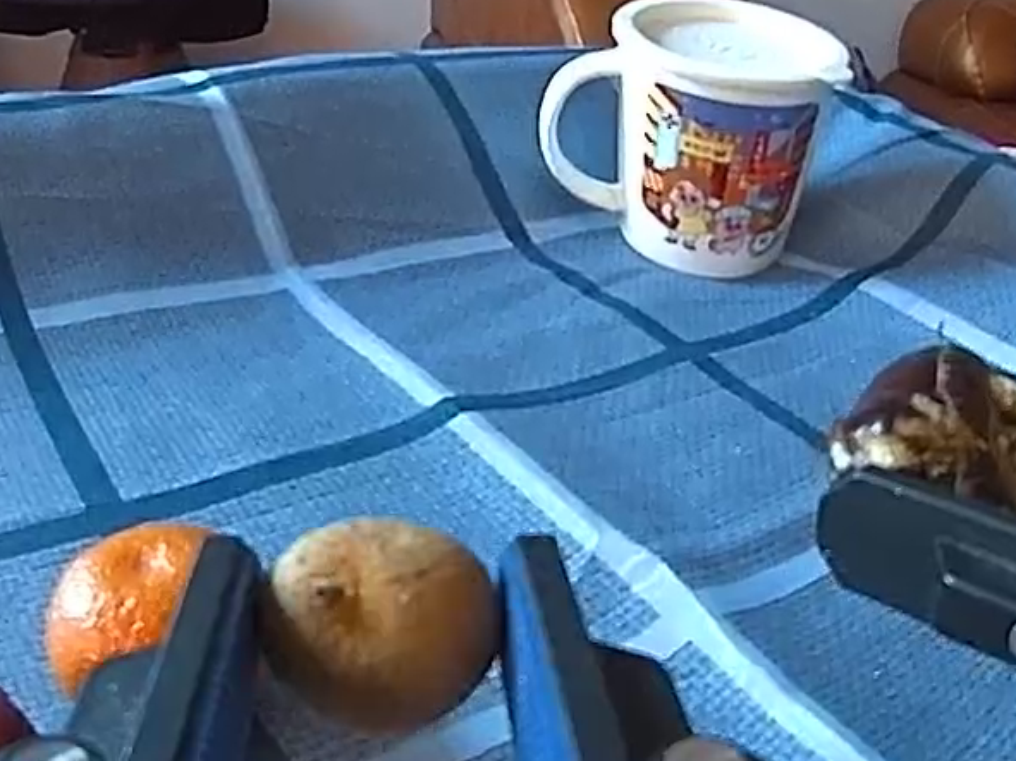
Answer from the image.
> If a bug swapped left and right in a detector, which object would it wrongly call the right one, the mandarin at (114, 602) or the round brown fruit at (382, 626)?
the mandarin
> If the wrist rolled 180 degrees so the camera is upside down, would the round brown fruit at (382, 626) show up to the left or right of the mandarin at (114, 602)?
left
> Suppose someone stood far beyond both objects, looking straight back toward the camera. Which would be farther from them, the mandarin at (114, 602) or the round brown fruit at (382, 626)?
the round brown fruit
